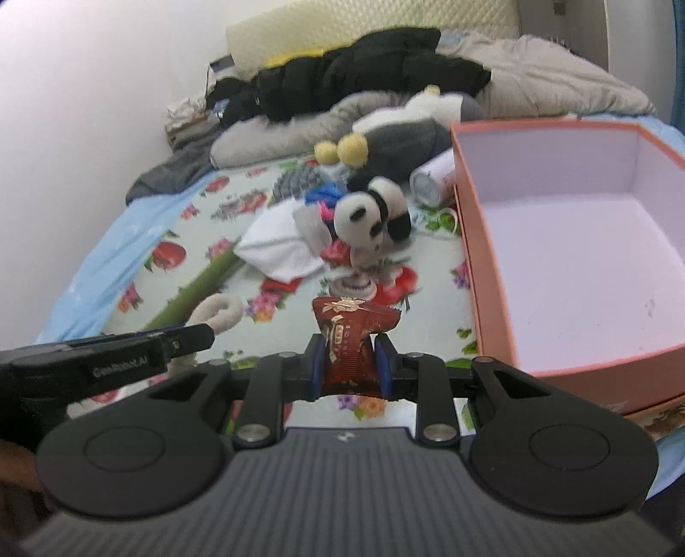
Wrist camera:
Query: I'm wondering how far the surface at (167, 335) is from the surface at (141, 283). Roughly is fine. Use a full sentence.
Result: Between the surface at (141, 283) and the surface at (167, 335), the distance is 14 in.
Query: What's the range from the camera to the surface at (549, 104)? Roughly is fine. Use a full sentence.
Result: The estimated depth of the surface at (549, 104) from the camera is 22 in.
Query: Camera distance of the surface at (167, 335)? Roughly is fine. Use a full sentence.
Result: Measured from the camera, the surface at (167, 335) is 6 in away.
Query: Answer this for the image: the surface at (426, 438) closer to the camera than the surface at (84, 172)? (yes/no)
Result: Yes.
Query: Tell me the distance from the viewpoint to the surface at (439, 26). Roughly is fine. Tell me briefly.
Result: The depth at the surface at (439, 26) is 56 in.
